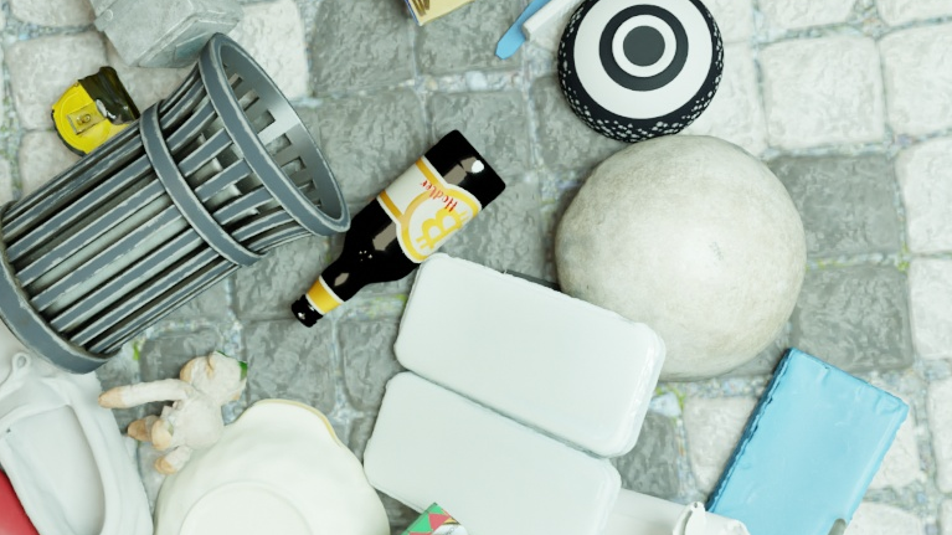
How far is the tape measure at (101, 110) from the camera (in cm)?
89.6
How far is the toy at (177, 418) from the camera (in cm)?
85.9
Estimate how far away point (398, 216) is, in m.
0.815
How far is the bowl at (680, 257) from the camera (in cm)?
78.2
